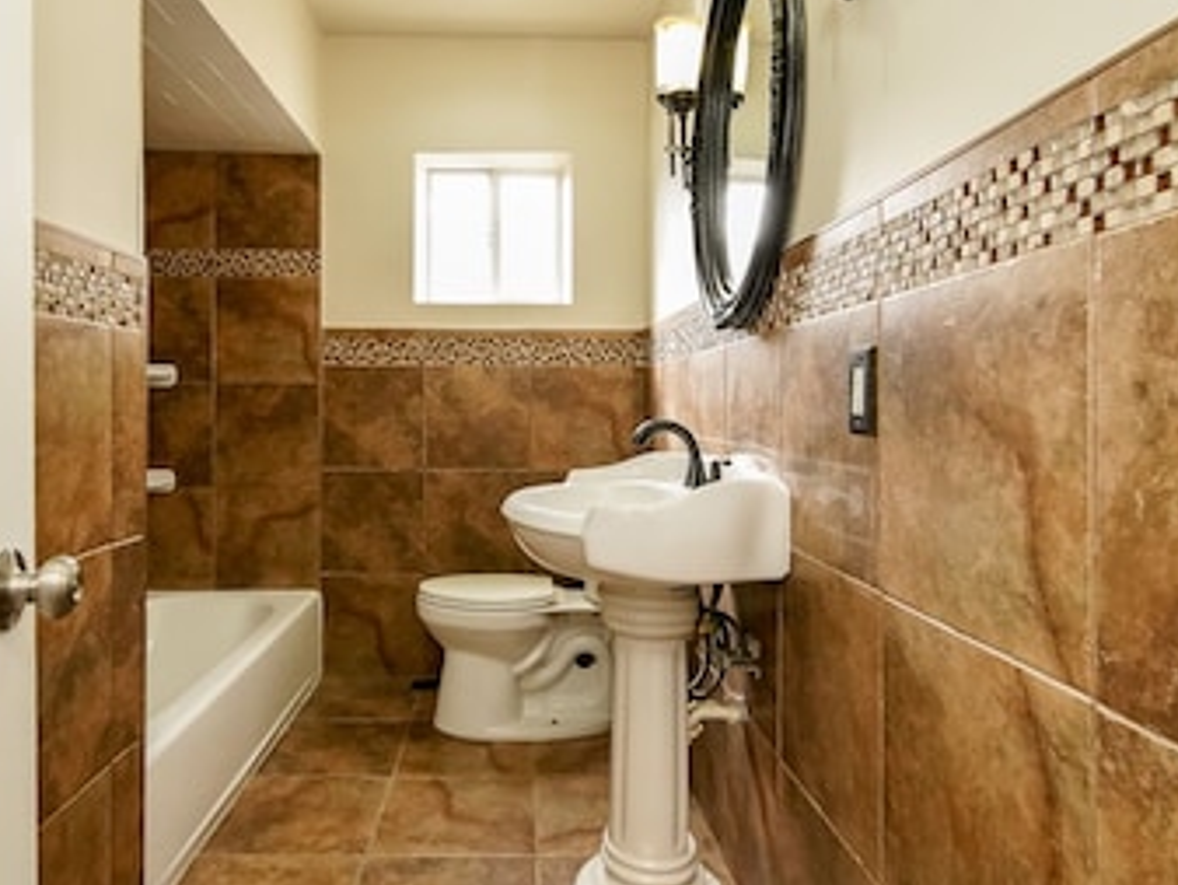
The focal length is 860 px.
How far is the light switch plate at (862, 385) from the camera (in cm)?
114.2
